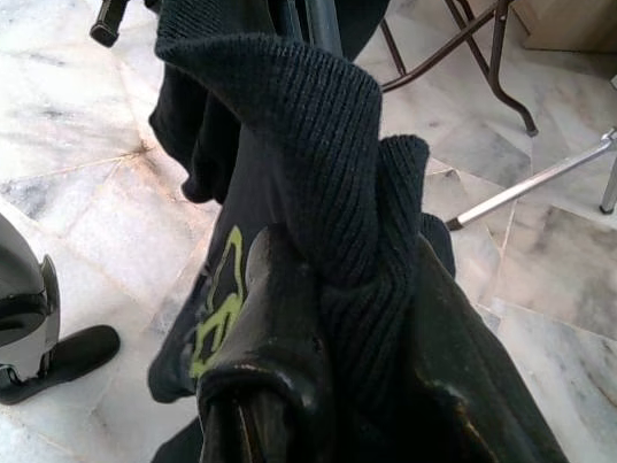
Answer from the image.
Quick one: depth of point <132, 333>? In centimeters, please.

76.8 cm

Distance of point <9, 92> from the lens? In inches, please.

37.1 in

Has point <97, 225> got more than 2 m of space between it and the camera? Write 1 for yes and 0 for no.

0

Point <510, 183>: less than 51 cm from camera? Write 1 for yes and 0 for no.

0

